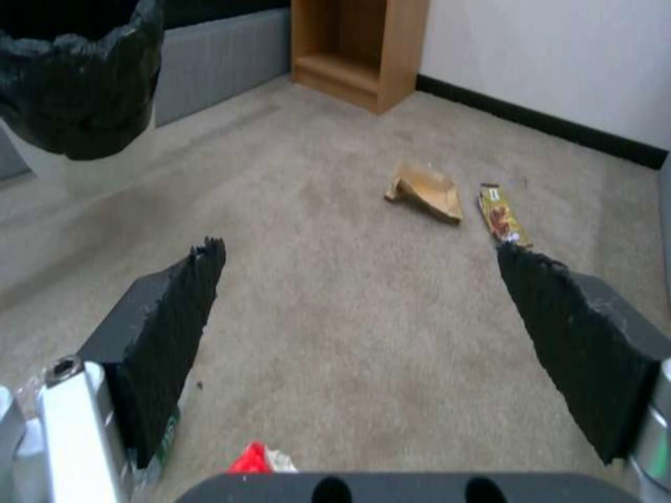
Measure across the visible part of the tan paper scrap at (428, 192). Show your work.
Actual span ≈ 16.0 cm
Edges: (392, 178), (460, 204)
Span in pixels = sqrt((460 - 392)^2 + (204 - 178)^2) = 73 px
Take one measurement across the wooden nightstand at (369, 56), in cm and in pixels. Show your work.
Actual span ≈ 50.8 cm
Edges: (290, 56), (421, 56)
Span in pixels = 421 - 290 = 131 px
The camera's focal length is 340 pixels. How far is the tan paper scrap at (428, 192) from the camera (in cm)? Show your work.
Distance = focal length * actual span / span in pixels = 340 * 16.0 / 73 = 74.5 cm
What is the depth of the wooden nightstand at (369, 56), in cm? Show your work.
Distance = focal length * actual span / span in pixels = 340 * 50.8 / 131 = 131.8 cm
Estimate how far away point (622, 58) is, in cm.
103.7
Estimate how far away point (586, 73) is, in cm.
109.4
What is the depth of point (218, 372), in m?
0.497
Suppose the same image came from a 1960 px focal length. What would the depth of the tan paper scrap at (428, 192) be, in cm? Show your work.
Distance = focal length * actual span / span in pixels = 1960 * 16.0 / 73 = 429.6 cm
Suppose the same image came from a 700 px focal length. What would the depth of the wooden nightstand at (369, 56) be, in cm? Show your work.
Distance = focal length * actual span / span in pixels = 700 * 50.8 / 131 = 271.5 cm
